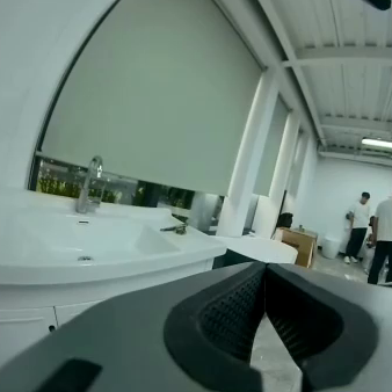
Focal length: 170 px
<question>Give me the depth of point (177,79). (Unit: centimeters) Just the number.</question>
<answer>112.2</answer>
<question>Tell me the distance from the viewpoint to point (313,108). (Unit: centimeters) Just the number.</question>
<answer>219.3</answer>
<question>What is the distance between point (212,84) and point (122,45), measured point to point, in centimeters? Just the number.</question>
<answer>75.5</answer>
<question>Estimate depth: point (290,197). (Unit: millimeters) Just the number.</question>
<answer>2994</answer>
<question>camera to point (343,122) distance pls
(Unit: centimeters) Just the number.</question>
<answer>228.0</answer>
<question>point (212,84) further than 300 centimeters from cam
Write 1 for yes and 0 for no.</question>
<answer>0</answer>
